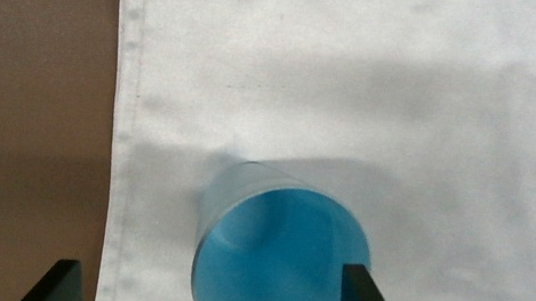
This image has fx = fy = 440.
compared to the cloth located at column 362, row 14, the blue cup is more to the left in this shot.
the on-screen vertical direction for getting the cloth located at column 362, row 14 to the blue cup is down
